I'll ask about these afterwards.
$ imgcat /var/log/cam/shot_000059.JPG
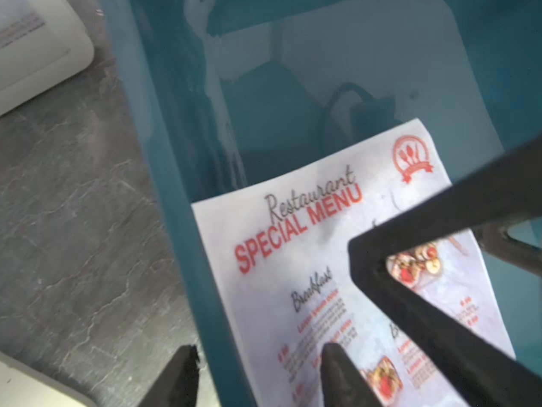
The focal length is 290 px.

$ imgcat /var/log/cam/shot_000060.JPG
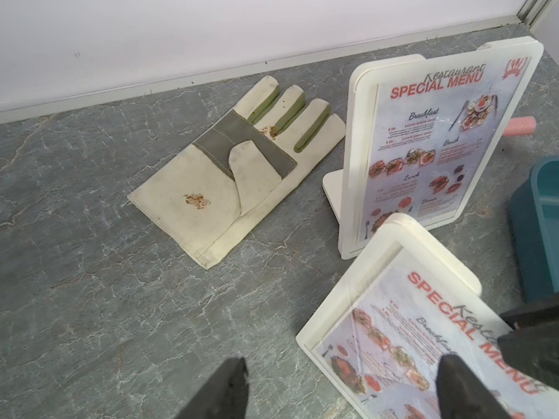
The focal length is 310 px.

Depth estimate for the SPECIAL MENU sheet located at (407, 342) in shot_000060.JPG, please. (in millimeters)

179 millimeters

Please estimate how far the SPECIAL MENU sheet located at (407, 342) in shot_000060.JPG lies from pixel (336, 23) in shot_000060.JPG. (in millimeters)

467 millimeters

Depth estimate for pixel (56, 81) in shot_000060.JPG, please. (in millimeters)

456 millimeters

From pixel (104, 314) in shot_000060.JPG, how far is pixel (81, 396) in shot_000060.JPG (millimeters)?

67 millimeters

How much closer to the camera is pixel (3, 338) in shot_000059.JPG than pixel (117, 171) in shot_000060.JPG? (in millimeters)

285 millimeters

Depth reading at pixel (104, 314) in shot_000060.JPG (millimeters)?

356 millimeters

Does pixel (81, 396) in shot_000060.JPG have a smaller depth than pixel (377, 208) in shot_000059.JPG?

nope

